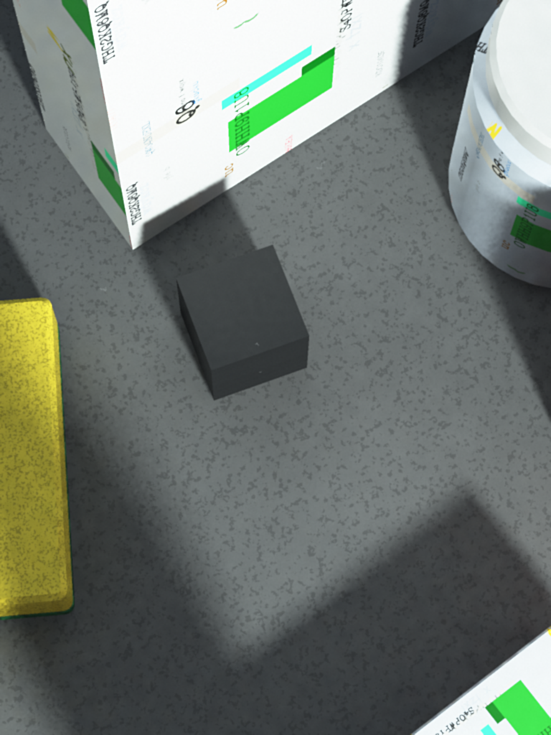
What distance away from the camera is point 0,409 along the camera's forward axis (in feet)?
2.08

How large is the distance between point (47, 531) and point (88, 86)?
15.1 cm

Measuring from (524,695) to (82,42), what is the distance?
0.818 ft

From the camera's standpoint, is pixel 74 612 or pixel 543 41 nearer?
pixel 543 41

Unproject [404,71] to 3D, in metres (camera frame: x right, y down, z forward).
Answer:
(0.049, -0.112, 0.701)

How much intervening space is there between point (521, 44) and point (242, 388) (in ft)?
0.53

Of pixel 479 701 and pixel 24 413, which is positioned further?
pixel 24 413

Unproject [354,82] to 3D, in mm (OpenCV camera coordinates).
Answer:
(29, -105, 680)

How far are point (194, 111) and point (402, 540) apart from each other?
6.58 inches

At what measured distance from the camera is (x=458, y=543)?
65.1cm

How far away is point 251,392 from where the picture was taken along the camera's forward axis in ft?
2.19

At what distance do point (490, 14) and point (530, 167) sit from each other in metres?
0.13

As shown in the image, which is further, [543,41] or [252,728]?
[252,728]

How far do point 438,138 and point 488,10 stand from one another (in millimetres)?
53

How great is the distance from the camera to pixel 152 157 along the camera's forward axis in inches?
24.56

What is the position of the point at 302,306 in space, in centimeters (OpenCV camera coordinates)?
(1.0, -2.3, 67.8)

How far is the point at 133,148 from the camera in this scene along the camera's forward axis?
0.61m

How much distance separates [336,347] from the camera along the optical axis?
0.67 meters

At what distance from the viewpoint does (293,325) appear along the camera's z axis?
0.64m

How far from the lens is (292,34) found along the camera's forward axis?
609mm

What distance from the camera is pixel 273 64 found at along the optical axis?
0.62 m
